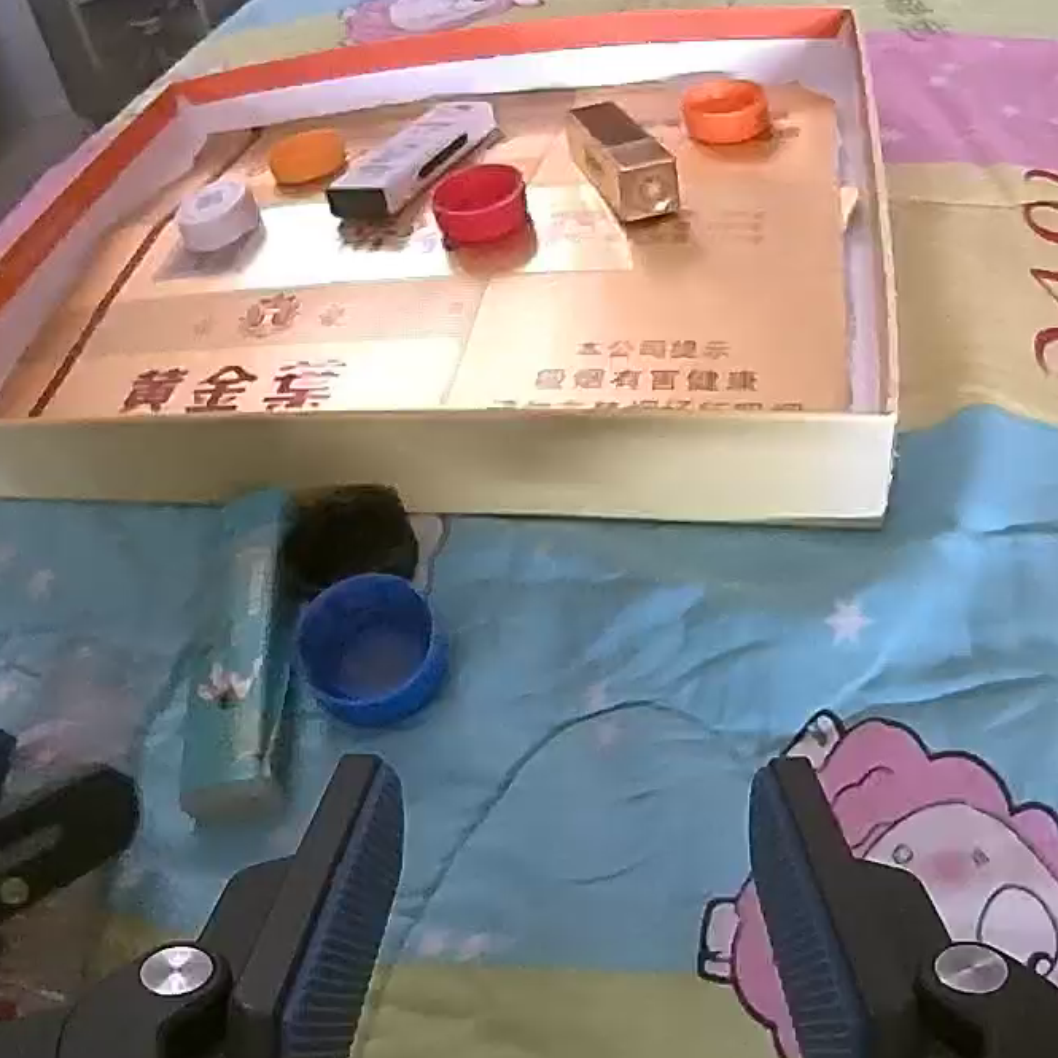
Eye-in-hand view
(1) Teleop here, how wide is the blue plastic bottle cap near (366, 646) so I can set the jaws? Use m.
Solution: Approx. 0.030 m
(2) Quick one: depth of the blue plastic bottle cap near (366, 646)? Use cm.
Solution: Approx. 20.1 cm
